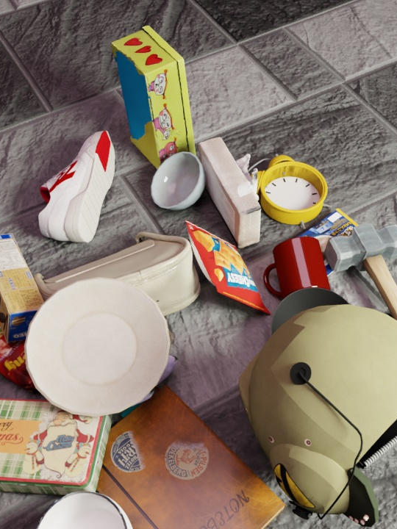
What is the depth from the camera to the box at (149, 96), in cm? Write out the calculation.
Edges: (142, 28), (168, 157)
Real span across the view: about 23.0 cm
Span in the image = sqrt((168 - 142)^2 + (157 - 28)^2) = 132 px
Focal length: about 670 px
Depth = focal length * real span / span in the image = 670 * 23.0 / 132 = 116.7 cm
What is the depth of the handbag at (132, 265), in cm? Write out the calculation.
Edges: (37, 273), (198, 295)
Real span across the view: about 24.8 cm
Span in the image = sqrt((198 - 37)^2 + (295 - 273)^2) = 162 px
Depth = focal length * real span / span in the image = 670 * 24.8 / 162 = 102.6 cm
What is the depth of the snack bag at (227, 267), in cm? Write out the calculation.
Edges: (186, 221), (268, 314)
Real span across the view: about 18.9 cm
Span in the image = sqrt((268 - 186)^2 + (314 - 221)^2) = 124 px
Depth = focal length * real span / span in the image = 670 * 18.9 / 124 = 102.1 cm
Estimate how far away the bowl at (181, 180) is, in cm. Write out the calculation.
Edges: (178, 152), (178, 210)
Real span across the view: about 10.0 cm
Span in the image = 210 - 152 = 58 px
Depth = focal length * real span / span in the image = 670 * 10.0 / 58 = 115.5 cm
